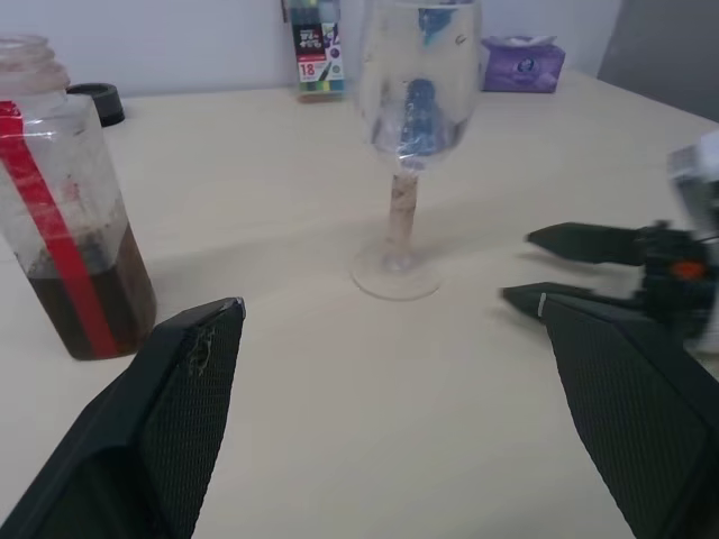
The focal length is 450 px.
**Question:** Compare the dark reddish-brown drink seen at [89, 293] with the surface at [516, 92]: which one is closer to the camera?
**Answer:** The dark reddish-brown drink seen at [89, 293]

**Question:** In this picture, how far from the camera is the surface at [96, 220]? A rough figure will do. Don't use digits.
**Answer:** Two hundred eight millimetres

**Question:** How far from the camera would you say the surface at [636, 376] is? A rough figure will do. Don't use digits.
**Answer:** Seventy millimetres

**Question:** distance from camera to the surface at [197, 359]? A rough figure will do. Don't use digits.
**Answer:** Seventy-four millimetres

